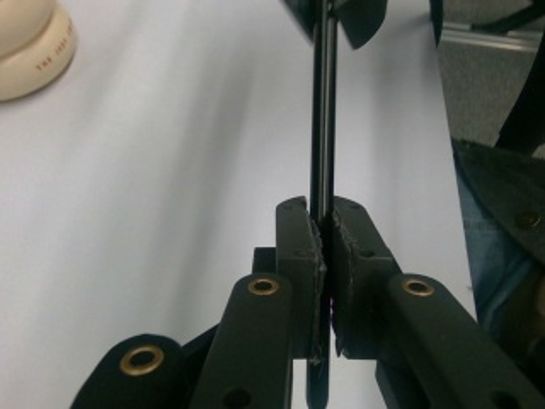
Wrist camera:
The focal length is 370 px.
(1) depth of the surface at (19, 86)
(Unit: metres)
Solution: 0.246 m.
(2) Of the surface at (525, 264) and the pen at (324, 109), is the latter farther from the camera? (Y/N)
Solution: N.
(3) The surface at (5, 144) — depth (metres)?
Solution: 0.244 m.
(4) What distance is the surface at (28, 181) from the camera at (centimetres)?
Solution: 23.2 cm.
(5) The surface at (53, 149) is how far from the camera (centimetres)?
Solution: 24.3 cm.
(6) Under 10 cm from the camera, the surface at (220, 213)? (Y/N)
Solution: N.
